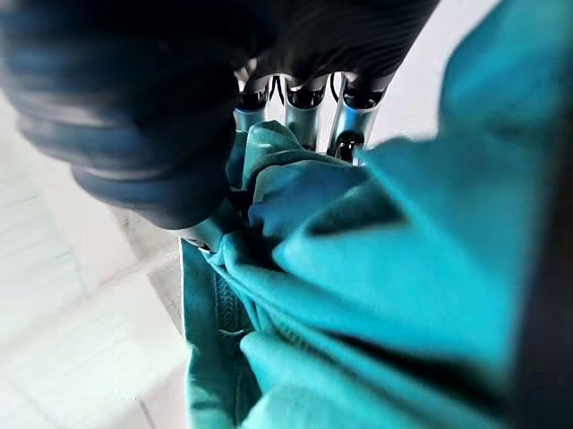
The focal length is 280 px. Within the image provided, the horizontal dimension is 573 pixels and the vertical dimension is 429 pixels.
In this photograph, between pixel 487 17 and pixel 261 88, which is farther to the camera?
pixel 261 88

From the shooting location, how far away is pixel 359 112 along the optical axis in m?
0.130

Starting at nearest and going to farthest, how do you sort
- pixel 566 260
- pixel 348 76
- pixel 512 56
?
pixel 566 260 < pixel 512 56 < pixel 348 76

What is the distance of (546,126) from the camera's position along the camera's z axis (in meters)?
0.056

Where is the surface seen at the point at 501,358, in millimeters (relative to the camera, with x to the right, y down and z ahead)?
(40, 24, 50)

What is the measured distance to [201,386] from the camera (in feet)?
0.356

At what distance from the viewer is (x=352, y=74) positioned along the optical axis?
0.103 meters

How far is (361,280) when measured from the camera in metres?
0.063

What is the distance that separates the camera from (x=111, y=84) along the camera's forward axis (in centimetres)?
4.8

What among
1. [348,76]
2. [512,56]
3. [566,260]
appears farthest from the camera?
[348,76]

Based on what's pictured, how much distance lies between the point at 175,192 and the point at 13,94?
0.034 metres

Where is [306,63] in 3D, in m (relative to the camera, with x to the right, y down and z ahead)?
(0.010, -0.052, 0.089)

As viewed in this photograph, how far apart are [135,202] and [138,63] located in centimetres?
3.4

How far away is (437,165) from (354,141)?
3.20 inches

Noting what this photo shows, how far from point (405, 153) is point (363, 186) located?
12mm

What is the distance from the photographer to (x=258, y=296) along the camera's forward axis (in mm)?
79

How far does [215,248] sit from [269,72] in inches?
2.44

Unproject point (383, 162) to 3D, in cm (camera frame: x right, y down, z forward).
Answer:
(2.7, -1.6, 6.8)

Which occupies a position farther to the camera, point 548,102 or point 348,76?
point 348,76

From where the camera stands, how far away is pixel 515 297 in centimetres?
4.9

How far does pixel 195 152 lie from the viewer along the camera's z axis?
6.5 cm

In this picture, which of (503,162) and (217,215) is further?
(217,215)

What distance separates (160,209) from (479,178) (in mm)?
75
